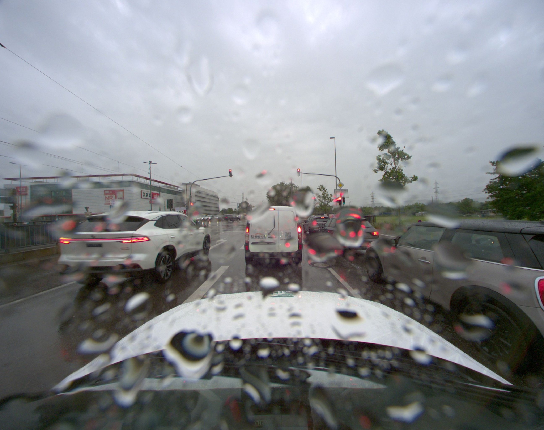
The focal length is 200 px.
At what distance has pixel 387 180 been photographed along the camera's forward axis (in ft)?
54.7

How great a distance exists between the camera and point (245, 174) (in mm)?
5839

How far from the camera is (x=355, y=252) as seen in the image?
23.9ft

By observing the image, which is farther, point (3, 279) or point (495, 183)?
point (495, 183)

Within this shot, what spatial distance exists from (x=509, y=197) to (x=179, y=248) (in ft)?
148

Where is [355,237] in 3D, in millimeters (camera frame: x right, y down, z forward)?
(2830, 830, 7262)

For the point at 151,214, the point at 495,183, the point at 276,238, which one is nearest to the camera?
the point at 151,214

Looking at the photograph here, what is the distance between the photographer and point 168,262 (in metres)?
4.54

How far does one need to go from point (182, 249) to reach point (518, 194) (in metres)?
44.7

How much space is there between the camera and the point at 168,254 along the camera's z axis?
4.73 meters

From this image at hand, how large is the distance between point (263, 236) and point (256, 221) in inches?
18.3

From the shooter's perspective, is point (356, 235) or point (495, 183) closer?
point (356, 235)

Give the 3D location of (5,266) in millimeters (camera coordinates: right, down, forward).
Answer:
(-7897, 1506, 5938)

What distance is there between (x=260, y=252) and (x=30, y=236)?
8.06m

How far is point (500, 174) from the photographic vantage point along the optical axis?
29174 mm

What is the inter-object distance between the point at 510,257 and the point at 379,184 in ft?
71.1

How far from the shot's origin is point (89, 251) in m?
3.64

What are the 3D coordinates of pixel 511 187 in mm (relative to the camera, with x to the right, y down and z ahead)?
(34676, -3813, 29881)

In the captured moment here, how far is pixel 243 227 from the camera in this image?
19.4 feet

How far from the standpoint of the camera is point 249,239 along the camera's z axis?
5.91 metres

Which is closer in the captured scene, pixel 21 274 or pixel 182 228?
pixel 182 228

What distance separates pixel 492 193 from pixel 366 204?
24068 mm

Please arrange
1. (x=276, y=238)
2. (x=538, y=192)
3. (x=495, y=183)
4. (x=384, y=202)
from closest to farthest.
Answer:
(x=276, y=238) → (x=384, y=202) → (x=538, y=192) → (x=495, y=183)
